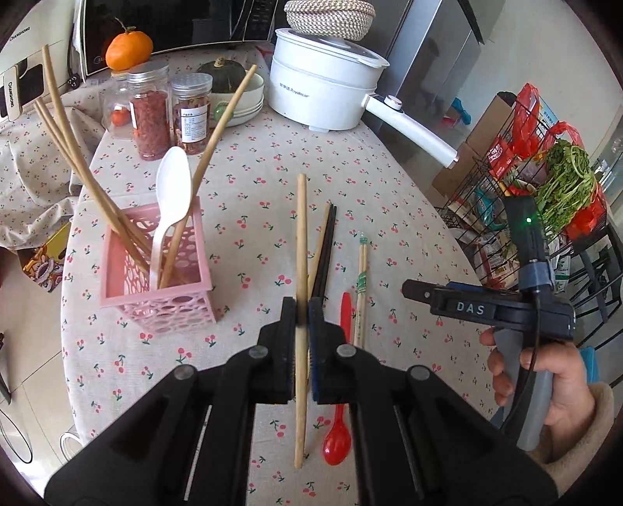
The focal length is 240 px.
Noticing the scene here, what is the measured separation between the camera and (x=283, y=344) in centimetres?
8.3

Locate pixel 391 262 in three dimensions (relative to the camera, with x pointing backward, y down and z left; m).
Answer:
(-0.308, 0.024, -0.123)

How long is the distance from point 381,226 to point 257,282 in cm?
20.1

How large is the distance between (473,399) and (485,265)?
31.5 cm

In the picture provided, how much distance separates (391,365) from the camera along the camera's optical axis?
0.742 ft

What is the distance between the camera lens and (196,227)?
0.498 feet

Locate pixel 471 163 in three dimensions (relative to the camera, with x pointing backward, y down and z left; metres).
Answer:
(-0.851, -0.375, -0.784)

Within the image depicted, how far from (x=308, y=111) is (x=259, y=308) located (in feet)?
1.176

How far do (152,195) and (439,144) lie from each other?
472mm

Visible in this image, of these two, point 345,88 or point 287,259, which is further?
point 345,88

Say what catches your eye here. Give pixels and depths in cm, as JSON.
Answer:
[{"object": "white electric pot", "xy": [322, 90], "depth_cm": 35.8}, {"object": "red spoon", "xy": [337, 440], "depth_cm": 16.5}, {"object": "light wooden chopstick", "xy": [300, 241], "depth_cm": 14.1}, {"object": "white spoon", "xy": [173, 187], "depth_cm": 14.0}, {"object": "pink perforated holder", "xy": [157, 297], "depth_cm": 11.9}]

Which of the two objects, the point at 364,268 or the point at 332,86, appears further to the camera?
the point at 332,86

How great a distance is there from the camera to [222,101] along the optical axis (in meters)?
0.317

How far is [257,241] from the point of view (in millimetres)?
276

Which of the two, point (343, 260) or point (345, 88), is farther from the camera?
point (345, 88)

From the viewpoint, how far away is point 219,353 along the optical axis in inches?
7.79

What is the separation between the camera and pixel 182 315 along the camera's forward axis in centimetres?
16.7

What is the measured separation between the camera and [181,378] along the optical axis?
0.061 metres
